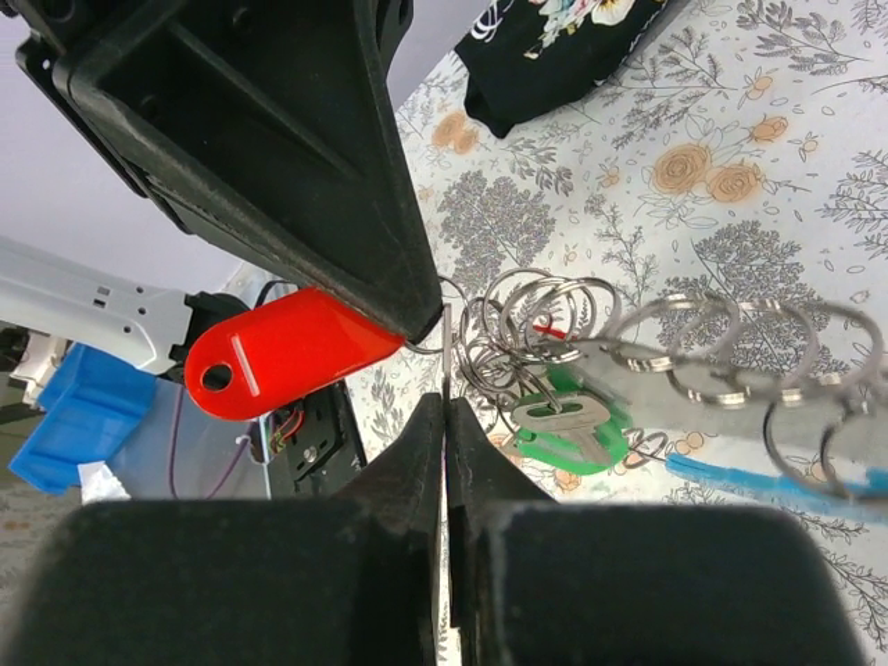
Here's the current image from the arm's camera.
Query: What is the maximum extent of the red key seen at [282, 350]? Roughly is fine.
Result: roughly 4 cm
